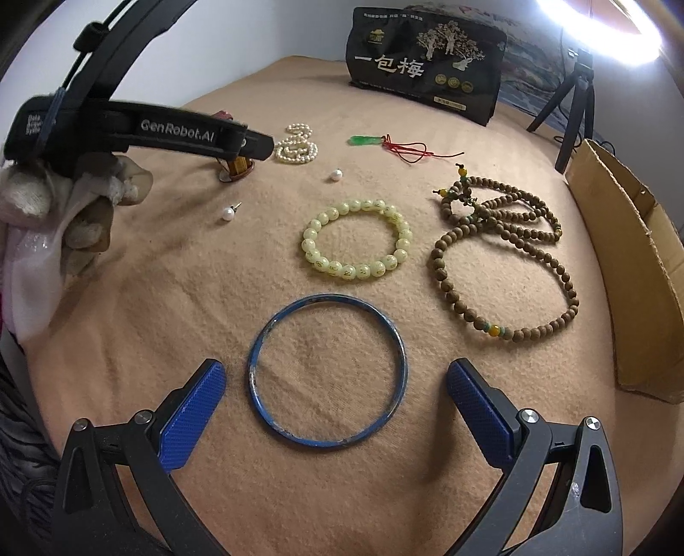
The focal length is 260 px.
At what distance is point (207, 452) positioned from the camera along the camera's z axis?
0.087 metres

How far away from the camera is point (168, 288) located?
13.4 centimetres

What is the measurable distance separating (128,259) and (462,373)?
217mm

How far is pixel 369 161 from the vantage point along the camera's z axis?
19.4 cm

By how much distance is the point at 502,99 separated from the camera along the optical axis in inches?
17.36

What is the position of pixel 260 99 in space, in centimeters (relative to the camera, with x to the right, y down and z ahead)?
(-11.0, -26.7, 30.2)

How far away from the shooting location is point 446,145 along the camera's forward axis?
8.56 inches

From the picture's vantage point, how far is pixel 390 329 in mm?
117

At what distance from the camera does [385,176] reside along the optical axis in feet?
0.598

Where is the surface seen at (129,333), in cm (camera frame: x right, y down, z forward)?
(-12.2, 2.9, 11.8)

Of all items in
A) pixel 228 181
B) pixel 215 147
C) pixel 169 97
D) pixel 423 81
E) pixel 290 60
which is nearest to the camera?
pixel 215 147

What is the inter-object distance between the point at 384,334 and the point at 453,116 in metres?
0.319

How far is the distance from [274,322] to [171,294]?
0.069m

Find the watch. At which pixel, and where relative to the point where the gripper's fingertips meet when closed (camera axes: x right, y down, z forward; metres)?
[237, 169], offset (-0.077, -0.125, 0.050)

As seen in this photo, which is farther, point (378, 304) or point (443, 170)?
point (443, 170)

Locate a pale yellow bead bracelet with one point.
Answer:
[355,239]

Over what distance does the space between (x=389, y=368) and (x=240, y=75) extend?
61.6cm

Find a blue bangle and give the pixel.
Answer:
(325, 442)

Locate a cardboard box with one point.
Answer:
(632, 265)

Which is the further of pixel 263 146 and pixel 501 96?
pixel 501 96

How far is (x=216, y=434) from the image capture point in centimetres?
9.2
